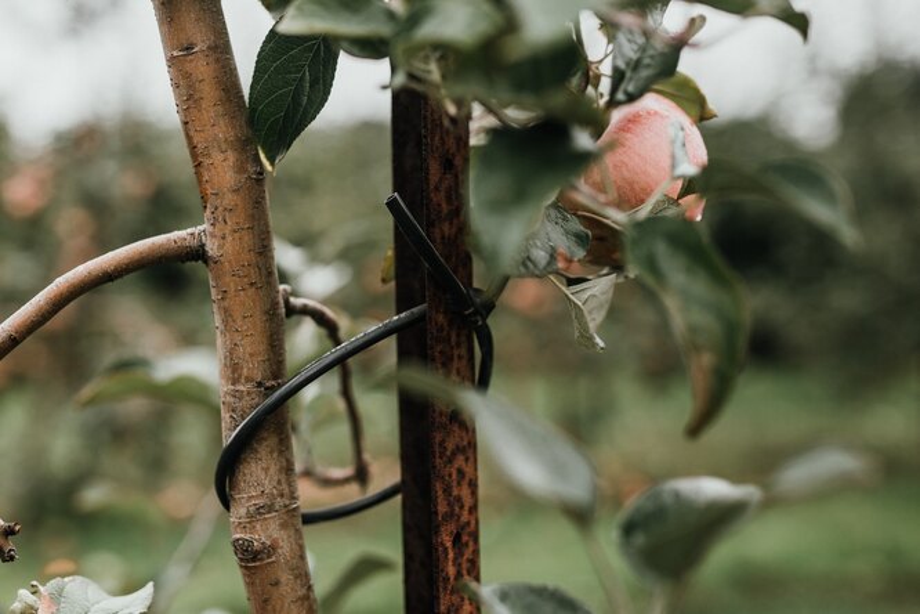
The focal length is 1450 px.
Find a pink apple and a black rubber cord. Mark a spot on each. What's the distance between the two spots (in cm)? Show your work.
Pink apple: at (644, 154), depth: about 73.0 cm
Black rubber cord: at (358, 346), depth: about 72.5 cm
Offset in the image plane: about 17.3 cm
Depth offset = 73.0 - 72.5 = 0.5 cm
Total distance = sqrt(offset in the image plane^2 + depth offset^2) = sqrt(17.3^2 + 0.5^2) = 17.3 cm
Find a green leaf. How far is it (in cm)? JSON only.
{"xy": [695, 306], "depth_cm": 55.5}
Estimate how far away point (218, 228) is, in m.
0.724
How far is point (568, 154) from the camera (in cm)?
56.0
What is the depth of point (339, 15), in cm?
59.2
